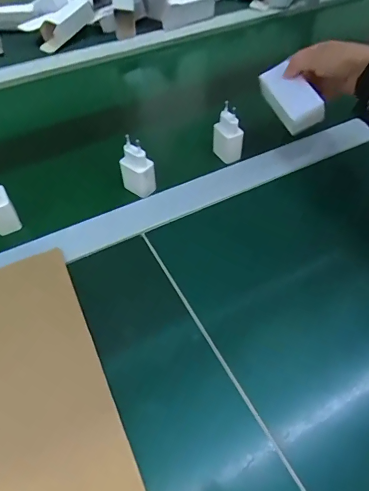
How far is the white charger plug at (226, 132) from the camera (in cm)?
52.3
